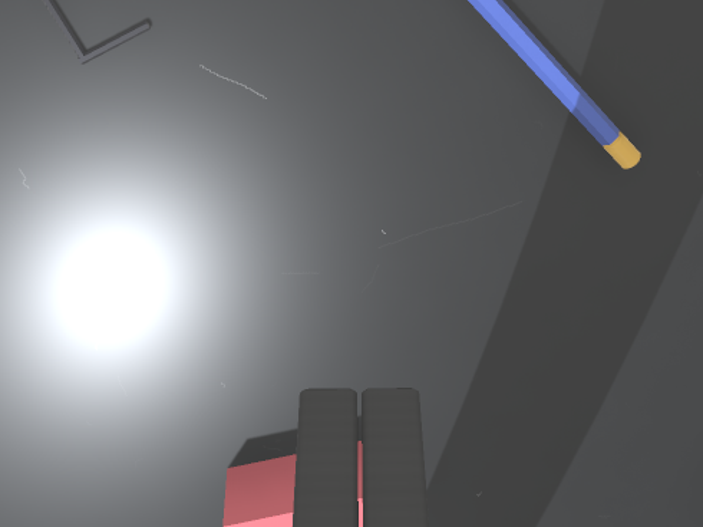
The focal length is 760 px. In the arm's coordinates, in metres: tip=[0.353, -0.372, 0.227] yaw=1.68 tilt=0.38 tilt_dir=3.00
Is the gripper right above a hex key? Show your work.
Hex key: at (52, 6)
Going straight down, the gripper lands at: (305, 105)
Gap right in the picture ~ -0.084 m
Gap up in the picture ~ 0.037 m
Picture right, in the arm's axes = (cos(yaw), sin(yaw)) = (cos(1.68), sin(1.68)) = (-0.109, 0.994)
Picture up, in the arm's axes = (-sin(yaw), cos(yaw)) = (-0.994, -0.109)
Move = gap right * picture right + gap up * picture up = -0.084 * (-0.109, 0.994) + 0.037 * (-0.994, -0.109) = (-0.028, -0.088) m
New position = tip + move = (0.353, -0.372) + (-0.028, -0.088) = (0.325, -0.460) m
Length of the move = sqrt((-0.028)**2 + (-0.088)**2) = 0.092 m
Lined up (within 0.02 m)? 0.092 >= 0.02, so no
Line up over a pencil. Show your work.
Pencil: at (515, 33)
Going straight down, the gripper lands at: (305, 105)
Gap right in the picture ~ 0.075 m
Gap up in the picture ~ 0.025 m
Picture right, in the arm's axes = (cos(yaw), sin(yaw)) = (cos(1.68), sin(1.68)) = (-0.109, 0.994)
Picture up, in the arm's axes = (-sin(yaw), cos(yaw)) = (-0.994, -0.109)
Move = gap right * picture right + gap up * picture up = 0.075 * (-0.109, 0.994) + 0.025 * (-0.994, -0.109) = (-0.033, 0.072) m
New position = tip + move = (0.353, -0.372) + (-0.033, 0.072) = (0.320, -0.300) m
Length of the move = sqrt((-0.033)**2 + 0.072**2) = 0.079 m
Lined up before moving (within 0.02 m)? 0.079 >= 0.02, so no
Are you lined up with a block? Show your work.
Block: at (266, 513)
Going straight down, the gripper lands at: (305, 105)
Gap right in the picture ~ -0.024 m
Gap up in the picture ~ -0.162 m
Picture right, in the arm's axes = (cos(yaw), sin(yaw)) = (cos(1.68), sin(1.68)) = (-0.109, 0.994)
Picture up, in the arm's axes = (-sin(yaw), cos(yaw)) = (-0.994, -0.109)
Move = gap right * picture right + gap up * picture up = -0.024 * (-0.109, 0.994) + (-0.162) * (-0.994, -0.109) = (0.164, -0.006) m
New position = tip + move = (0.353, -0.372) + (0.164, -0.006) = (0.517, -0.378) m
Length of the move = sqrt(0.164**2 + (-0.006)**2) = 0.164 m
Lined up (within 0.02 m)? 0.164 >= 0.02, so no
